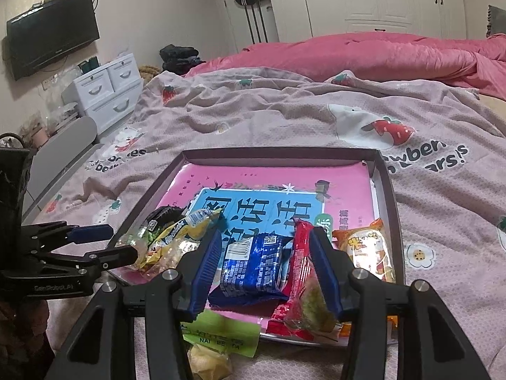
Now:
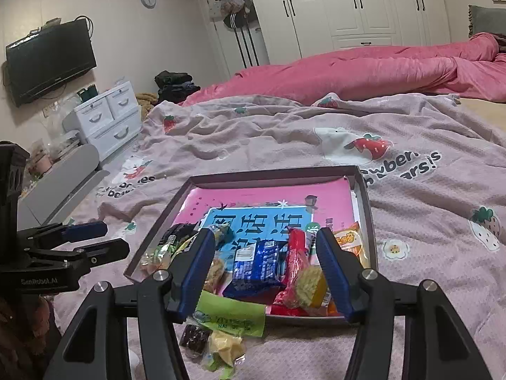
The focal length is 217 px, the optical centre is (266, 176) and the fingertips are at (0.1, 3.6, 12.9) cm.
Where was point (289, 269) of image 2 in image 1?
[294, 276]
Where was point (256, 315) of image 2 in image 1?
[248, 333]
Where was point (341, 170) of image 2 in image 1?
[358, 153]
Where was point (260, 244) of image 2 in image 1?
[259, 239]
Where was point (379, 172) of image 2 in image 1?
[402, 161]
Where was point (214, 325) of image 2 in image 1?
[194, 338]
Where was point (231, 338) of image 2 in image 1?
[215, 356]
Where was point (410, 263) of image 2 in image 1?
[436, 274]
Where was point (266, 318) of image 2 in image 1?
[260, 337]
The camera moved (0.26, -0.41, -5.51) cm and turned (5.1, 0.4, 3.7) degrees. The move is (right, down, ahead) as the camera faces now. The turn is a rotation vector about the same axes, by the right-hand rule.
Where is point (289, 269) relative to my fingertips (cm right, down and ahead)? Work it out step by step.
In image 1: (294, 276)
Lens distortion: small
Corrected for the turn = (294, 276) rotated by (-5.1, -0.4, -3.7) degrees = (301, 298)
Shift in y = 298 - 269 = 29 px
Pixels from centre = 298 - 176 = 122 px
Depth = (focal length · move down - pixels from centre · move ahead) / shift = (217 · (-0.41) - 122 · (-5.51)) / 29 = (-88.97 - (-672.22)) / 29 = 583.25 / 29 = 20.1 cm
Right of the camera ≈ 2.3 cm
Down from the camera ≈ 9.3 cm
Offset = (right, down, depth) - fingertips = (2.3, 9.3, 20.1) - (0.1, 3.6, 12.9) = (2.2, 5.7, 7.2) cm
Is that point where the fingertips would close? no
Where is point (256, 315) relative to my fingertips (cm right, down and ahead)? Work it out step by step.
In image 1: (248, 333)
Lens distortion: too large to triangulate
Estimated depth ≈ 16.1 cm
Right of the camera ≈ -0.9 cm
Down from the camera ≈ 12.1 cm
Offset = (right, down, depth) - fingertips = (-0.9, 12.1, 16.1) - (0.1, 3.6, 12.9) = (-1.0, 8.5, 3.2) cm
Is that point where the fingertips would close? no
